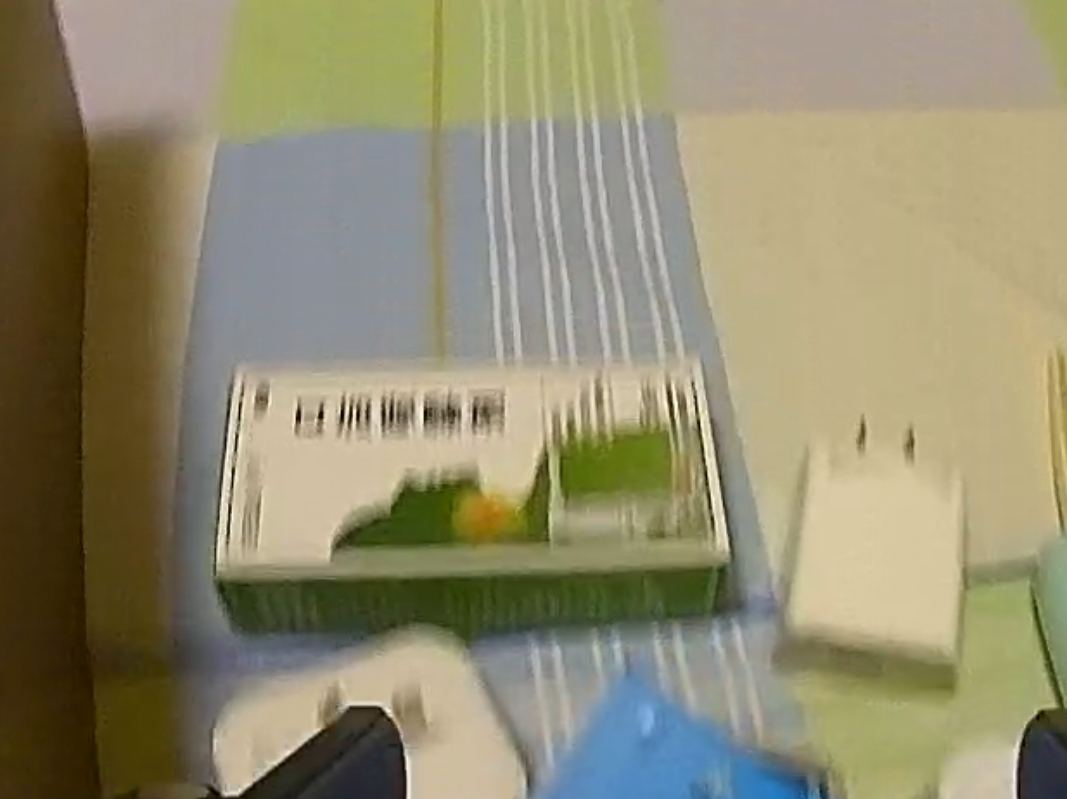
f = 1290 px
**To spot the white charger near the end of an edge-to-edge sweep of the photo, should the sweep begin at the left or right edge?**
Left

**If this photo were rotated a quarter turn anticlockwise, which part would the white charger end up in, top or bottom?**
Top

